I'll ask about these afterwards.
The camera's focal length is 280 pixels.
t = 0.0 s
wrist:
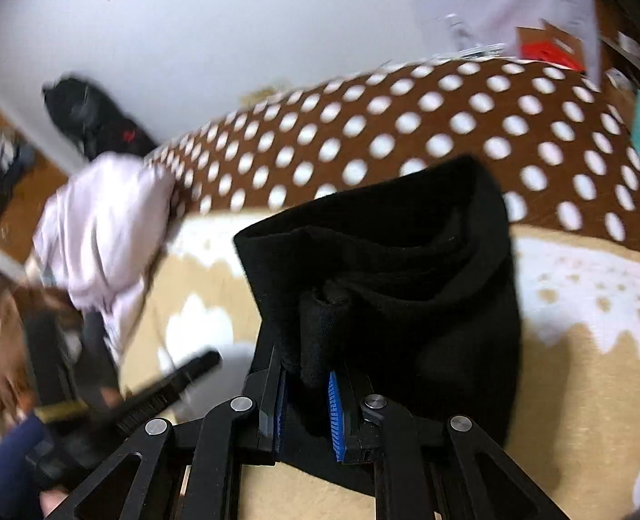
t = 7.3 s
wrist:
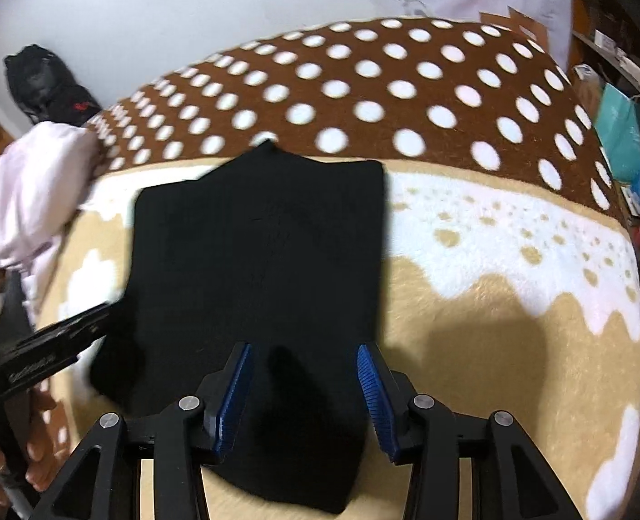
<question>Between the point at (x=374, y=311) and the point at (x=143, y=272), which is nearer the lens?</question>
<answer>point at (x=374, y=311)</answer>
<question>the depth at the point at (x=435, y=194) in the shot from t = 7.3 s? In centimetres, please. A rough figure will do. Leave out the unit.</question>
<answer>18</answer>
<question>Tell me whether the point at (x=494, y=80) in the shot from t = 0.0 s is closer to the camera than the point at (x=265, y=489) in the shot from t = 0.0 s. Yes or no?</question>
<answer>no</answer>
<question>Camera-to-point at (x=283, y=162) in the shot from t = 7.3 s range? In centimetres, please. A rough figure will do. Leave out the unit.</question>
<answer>20</answer>
